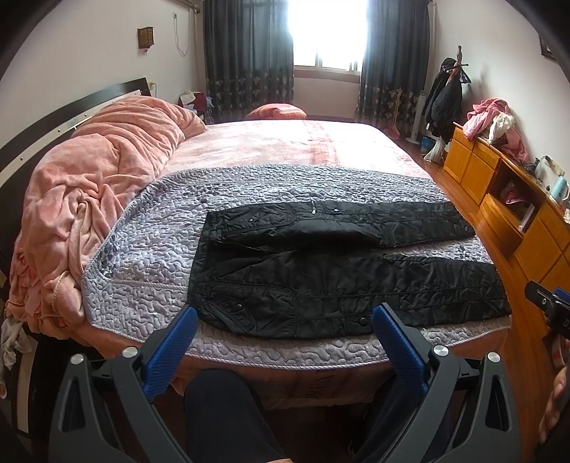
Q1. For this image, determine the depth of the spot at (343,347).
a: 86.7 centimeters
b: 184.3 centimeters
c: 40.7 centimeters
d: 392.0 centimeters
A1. c: 40.7 centimeters

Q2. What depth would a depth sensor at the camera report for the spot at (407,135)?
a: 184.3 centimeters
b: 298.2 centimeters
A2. b: 298.2 centimeters

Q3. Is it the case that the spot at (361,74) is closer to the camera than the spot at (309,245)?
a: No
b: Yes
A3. a: No

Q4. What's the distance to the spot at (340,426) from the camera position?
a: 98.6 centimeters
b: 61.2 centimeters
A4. b: 61.2 centimeters

